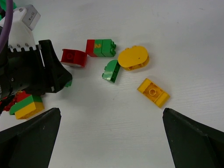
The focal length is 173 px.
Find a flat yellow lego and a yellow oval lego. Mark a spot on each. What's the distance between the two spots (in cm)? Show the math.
Flat yellow lego: at (154, 93), depth: about 34.9 cm
Yellow oval lego: at (132, 58), depth: about 35.3 cm
Difference in the image plane: about 8.3 cm
Depth difference = 35.3 - 34.9 = 0.4 cm
Straight-line distance = sqrt(difference in the image plane^2 + depth difference^2) = sqrt(8.3^2 + 0.4^2) = 8.3 cm
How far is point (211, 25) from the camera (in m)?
0.34
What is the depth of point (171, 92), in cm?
34.9
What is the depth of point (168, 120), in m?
0.14
